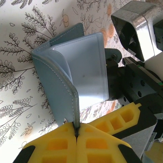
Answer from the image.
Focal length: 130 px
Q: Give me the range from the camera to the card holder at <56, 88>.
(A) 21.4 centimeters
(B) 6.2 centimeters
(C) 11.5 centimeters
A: C
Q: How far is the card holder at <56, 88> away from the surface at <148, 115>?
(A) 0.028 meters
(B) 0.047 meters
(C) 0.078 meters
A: C
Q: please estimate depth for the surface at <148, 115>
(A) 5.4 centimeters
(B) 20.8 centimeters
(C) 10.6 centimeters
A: C
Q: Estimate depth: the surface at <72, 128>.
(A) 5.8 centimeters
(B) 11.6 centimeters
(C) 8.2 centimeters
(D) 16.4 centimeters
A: C
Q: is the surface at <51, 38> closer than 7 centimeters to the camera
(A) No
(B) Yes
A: A
